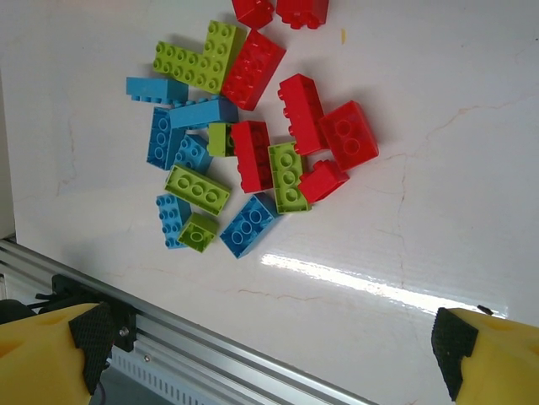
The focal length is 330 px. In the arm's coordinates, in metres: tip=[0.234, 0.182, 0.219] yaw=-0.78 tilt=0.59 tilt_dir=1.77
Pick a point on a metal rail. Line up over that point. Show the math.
Metal rail: at (185, 347)
Spot straight below the gripper: (393, 211)
Gap right in the image: about -0.245 m
Gap up in the image: about -0.203 m
Image right, in the arm's axes = (cos(yaw), sin(yaw)) = (cos(-0.78), sin(-0.78)) = (0.711, -0.703)
Image up, in the arm's axes = (-sin(yaw), cos(yaw)) = (0.703, 0.711)
Move = gap right * image right + gap up * image up = -0.245 * (0.711, -0.703) + (-0.203) * (0.703, 0.711) = (-0.317, 0.028) m
Goal = tip + move = (0.234, 0.182) + (-0.317, 0.028) = (-0.083, 0.210) m
Length of the move = sqrt((-0.317)^2 + 0.028^2) = 0.318 m
Lined up before moving (within 0.02 m)? 0.318 >= 0.02, so no
